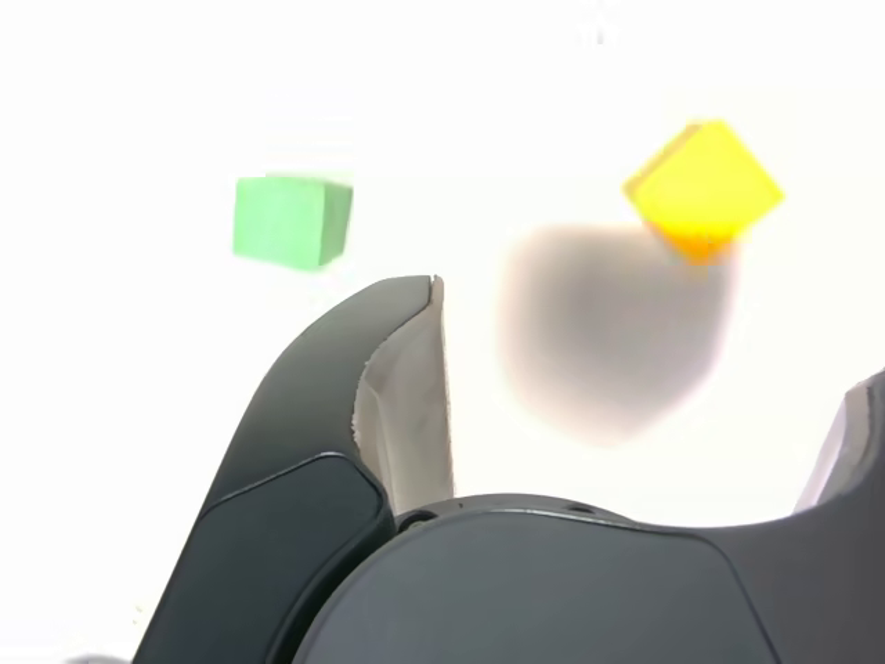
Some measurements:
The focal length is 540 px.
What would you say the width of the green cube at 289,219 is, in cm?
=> About 4.8 centimeters
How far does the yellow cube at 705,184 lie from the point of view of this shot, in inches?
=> About 8.3 inches
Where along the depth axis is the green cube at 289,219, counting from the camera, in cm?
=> About 22.3 centimeters
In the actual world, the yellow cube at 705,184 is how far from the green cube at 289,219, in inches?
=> About 6.6 inches
